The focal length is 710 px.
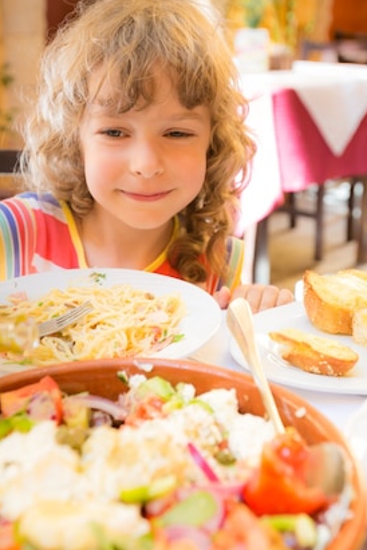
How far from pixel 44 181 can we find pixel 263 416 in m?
0.96

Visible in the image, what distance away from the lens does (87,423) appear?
618 mm

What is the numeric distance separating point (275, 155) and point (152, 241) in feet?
5.28

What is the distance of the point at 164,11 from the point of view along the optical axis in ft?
4.32

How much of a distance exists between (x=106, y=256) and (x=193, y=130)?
34 cm

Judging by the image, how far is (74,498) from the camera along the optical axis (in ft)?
1.61

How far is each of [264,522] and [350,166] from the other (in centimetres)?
309

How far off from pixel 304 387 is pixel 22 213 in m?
0.79

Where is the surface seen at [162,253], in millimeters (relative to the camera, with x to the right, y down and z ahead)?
(-43, -45, 1477)

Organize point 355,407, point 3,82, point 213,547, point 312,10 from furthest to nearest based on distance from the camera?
point 312,10
point 3,82
point 355,407
point 213,547

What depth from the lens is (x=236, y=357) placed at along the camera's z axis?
0.86 meters

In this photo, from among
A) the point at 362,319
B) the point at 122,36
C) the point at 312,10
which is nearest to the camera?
the point at 362,319

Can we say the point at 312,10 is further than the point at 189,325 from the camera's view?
Yes

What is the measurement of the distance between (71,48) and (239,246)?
55 cm

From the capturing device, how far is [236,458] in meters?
0.59

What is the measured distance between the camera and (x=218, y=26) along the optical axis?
4.75 ft

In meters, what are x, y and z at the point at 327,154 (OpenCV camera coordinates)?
(0.65, -0.55, 3.24)

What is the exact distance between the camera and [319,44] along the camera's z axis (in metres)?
4.66

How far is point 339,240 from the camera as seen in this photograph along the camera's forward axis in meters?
4.40

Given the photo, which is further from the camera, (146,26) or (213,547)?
(146,26)

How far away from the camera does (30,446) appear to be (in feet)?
1.76

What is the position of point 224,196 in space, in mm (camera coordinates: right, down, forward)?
(86, -166, 1493)
